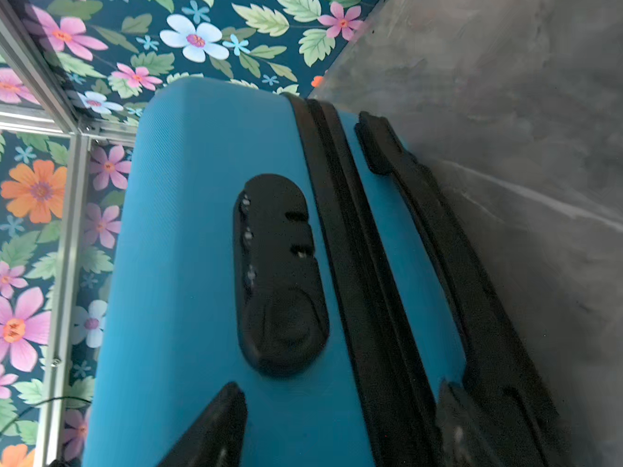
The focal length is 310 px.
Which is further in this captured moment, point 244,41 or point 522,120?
point 244,41

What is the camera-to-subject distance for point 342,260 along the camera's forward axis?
0.132m

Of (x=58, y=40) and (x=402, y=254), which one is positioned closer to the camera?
(x=402, y=254)

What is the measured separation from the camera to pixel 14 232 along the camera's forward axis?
0.668 meters

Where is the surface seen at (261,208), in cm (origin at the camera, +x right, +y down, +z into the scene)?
(-1.9, -1.0, 12.9)

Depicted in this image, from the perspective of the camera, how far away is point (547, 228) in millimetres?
168

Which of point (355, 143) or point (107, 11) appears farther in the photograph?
point (107, 11)

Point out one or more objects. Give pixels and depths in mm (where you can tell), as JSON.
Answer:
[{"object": "black lock", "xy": [277, 278], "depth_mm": 114}, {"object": "black handle", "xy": [451, 264]}]

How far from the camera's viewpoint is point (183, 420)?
3.63 inches

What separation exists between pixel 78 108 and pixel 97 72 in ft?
0.549

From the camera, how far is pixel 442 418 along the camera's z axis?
0.290 feet

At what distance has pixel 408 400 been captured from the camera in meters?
0.107

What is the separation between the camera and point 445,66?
0.782 ft

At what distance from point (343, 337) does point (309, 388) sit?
2.1cm

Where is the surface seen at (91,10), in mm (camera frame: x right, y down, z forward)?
(-272, -261, 403)

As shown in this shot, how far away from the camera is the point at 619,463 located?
13.7 centimetres

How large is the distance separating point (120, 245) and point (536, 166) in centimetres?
21.5

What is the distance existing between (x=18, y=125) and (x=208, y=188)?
2.507ft
